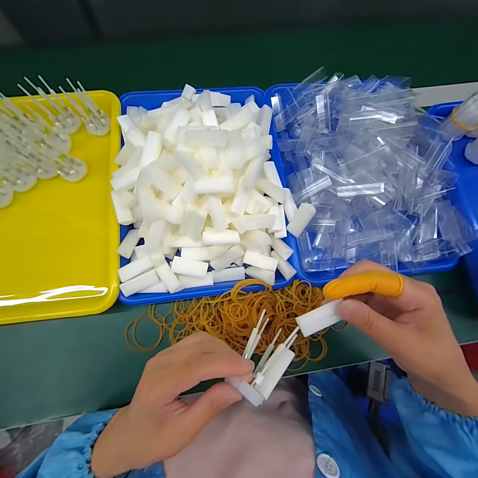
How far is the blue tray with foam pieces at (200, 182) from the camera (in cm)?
29.7
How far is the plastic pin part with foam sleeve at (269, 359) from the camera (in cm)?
21.2
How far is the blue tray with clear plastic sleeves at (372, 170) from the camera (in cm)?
33.9
